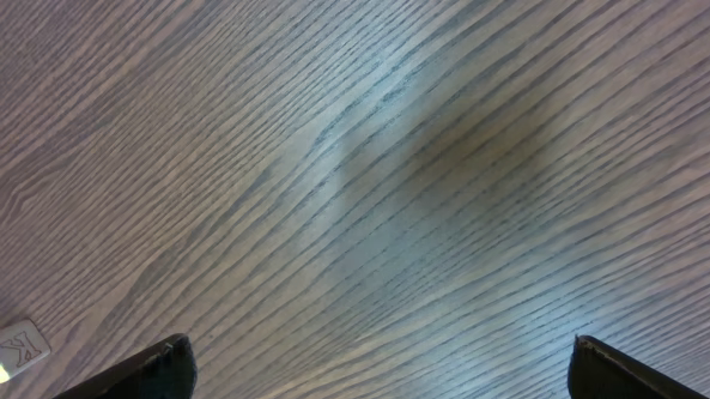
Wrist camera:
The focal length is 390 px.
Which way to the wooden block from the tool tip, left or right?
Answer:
Left.
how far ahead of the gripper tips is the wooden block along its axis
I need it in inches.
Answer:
5.3 in.
